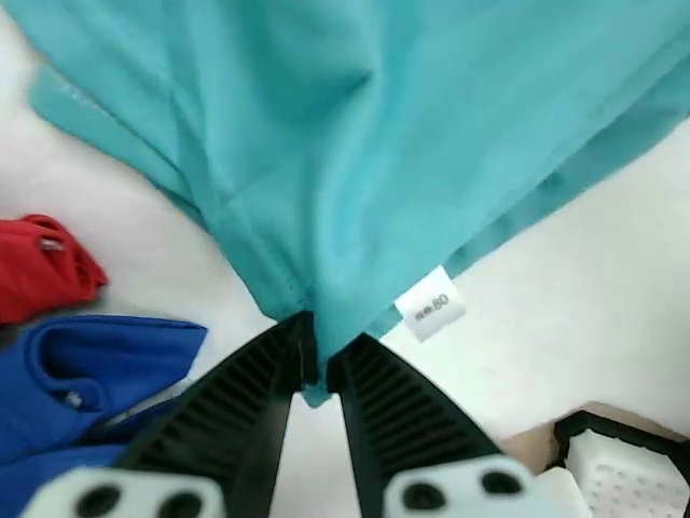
<question>Pixel (638, 407) vs pixel (461, 173): is the first one nearer the camera?
A) Yes
B) No</question>
<answer>B</answer>
<question>please estimate depth for pixel (1, 201)
A) 28.6 inches
B) 6.4 inches
C) 10.6 inches
D) 17.4 inches</question>
<answer>B</answer>
<question>Need to know if pixel (402, 489) is further from the camera than pixel (249, 195).
A) Yes
B) No</question>
<answer>B</answer>
<question>What's the camera depth reading for pixel (97, 166)?
A) 14.1 inches
B) 9.4 inches
C) 21.0 inches
D) 6.3 inches</question>
<answer>D</answer>
<question>What distance separates pixel (465, 67) from the camera?
A) 12.4 inches
B) 5.7 inches</question>
<answer>B</answer>
